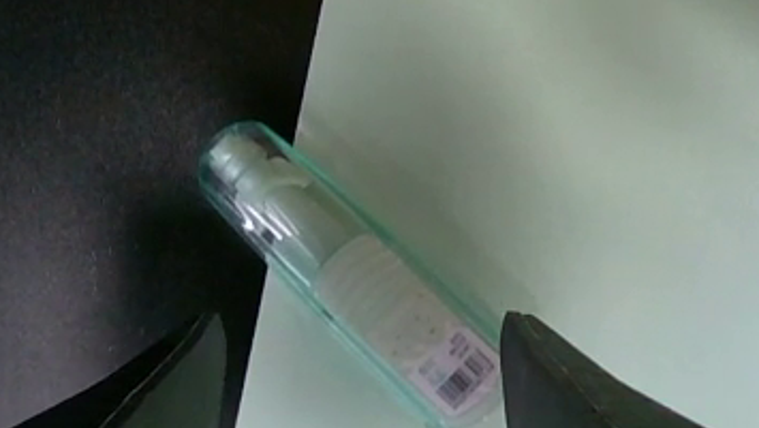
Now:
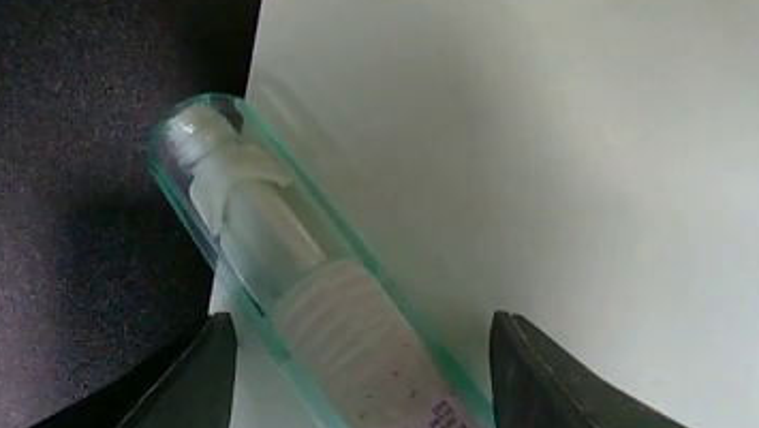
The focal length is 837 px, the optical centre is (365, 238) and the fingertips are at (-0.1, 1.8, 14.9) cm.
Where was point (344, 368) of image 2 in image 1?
[376, 319]
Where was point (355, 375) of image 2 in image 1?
[386, 322]
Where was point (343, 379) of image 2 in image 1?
[376, 327]
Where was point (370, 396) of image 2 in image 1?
[399, 337]
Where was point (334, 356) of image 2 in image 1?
[366, 310]
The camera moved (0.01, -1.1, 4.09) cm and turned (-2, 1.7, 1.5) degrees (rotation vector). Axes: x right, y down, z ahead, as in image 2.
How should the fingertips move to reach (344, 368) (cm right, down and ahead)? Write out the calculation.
Match in image 1: (376, 319)
Lens distortion: small
Without the rotation = (376, 319) rotated by (2, -1.7, -1.5) degrees = (353, 290)
Disparity in y = 290 − 368 = -78 px
Pixels from centre = 290 − 238 = 52 px
Depth = (focal length × move down − pixels from centre × move ahead) / disparity = (837 × (-1.1) − 52 × 4.09) / (-78) = (-920.7 − 212.68) / (-78) = -1133.38 / (-78) = 14.5 cm
Right of the camera = (x − centre x) × depth / focal length = (344 − 365) × 14.5 / 837 = -0.4 cm
Down from the camera = (y − centre y) × depth / focal length = (368 − 238) × 14.5 / 837 = 2.3 cm
Offset = (right, down, depth) − fingertips = (-0.4, 2.3, 14.5) − (-0.1, 1.8, 14.9) = (-0.3, 0.5, -0.4) cm
Would the fingertips close on that exact spot? yes
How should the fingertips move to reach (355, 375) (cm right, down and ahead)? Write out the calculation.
Match in image 1: (386, 322)
Lens distortion: small
Without the rotation = (386, 322) rotated by (2, -1.7, -1.5) degrees = (363, 292)
Disparity in y = 292 − 375 = -83 px
Pixels from centre = 292 − 238 = 54 px
Depth = (focal length × move down − pixels from centre × move ahead) / disparity = (837 × (-1.1) − 54 × 4.09) / (-83) = (-920.7 − 220.86) / (-83) = -1141.56 / (-83) = 13.8 cm
Right of the camera = (x − centre x) × depth / focal length = (355 − 365) × 13.8 / 837 = -0.2 cm
Down from the camera = (y − centre y) × depth / focal length = (375 − 238) × 13.8 / 837 = 2.3 cm
Offset = (right, down, depth) − fingertips = (-0.2, 2.3, 13.8) − (-0.1, 1.8, 14.9) = (-0.1, 0.5, -1.1) cm
Would the fingertips close on that exact spot? yes
